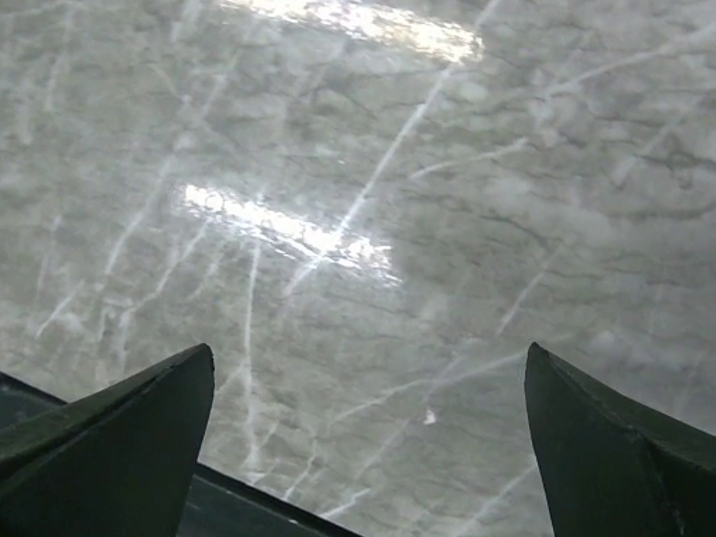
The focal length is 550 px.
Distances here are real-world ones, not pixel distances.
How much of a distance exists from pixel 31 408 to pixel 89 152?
15.2cm

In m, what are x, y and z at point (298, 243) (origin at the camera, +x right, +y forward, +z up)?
(-0.025, 0.241, 0.010)

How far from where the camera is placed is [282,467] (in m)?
0.267

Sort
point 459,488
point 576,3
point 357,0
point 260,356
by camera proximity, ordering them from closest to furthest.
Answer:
point 576,3 → point 357,0 → point 459,488 → point 260,356

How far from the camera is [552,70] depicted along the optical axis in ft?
0.641

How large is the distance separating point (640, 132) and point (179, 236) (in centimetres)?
19.8

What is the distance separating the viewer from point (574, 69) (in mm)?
193

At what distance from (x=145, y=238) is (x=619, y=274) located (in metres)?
0.210

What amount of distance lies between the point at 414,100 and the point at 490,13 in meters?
0.040

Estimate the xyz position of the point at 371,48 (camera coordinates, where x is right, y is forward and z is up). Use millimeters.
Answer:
(5, 215, 84)

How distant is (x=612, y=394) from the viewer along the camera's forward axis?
10.5 cm

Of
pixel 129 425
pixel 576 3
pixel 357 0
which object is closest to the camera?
pixel 129 425

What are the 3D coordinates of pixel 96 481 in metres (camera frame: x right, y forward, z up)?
(-0.043, 0.092, -0.035)

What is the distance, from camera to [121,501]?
0.329ft

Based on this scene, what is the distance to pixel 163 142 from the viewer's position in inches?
10.00

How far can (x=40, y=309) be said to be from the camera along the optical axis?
0.300 m

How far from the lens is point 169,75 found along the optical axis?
0.247 metres

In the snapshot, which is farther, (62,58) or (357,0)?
(62,58)

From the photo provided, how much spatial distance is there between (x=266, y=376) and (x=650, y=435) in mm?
200

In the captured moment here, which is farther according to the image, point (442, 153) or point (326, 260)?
point (326, 260)

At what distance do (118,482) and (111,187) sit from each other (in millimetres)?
200

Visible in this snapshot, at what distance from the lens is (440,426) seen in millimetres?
235

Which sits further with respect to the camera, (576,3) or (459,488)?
(459,488)
